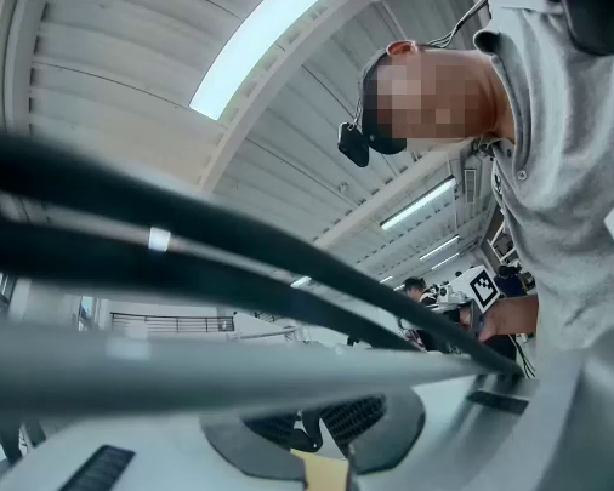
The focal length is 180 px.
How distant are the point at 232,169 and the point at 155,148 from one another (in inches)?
27.54

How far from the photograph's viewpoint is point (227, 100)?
0.850 meters

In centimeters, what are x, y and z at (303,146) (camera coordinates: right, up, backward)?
(-2.5, 93.8, -161.2)

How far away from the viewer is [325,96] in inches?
49.70

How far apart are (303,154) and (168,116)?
121.2 cm

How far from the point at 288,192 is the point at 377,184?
1.208 m

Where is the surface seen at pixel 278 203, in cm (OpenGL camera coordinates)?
(-33.7, 50.7, -213.5)

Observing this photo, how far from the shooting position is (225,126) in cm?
124.5

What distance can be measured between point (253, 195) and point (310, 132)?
0.884 m

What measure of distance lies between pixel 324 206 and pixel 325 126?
3.533ft

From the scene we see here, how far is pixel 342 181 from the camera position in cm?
211.6

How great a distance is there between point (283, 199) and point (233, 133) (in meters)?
1.002

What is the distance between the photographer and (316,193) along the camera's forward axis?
2170 mm

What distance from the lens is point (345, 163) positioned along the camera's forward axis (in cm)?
190.0

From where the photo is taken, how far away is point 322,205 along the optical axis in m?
2.377

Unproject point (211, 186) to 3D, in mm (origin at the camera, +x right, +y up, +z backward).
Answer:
(-842, 534, -1480)

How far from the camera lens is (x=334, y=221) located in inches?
108.06

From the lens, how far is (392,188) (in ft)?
7.505
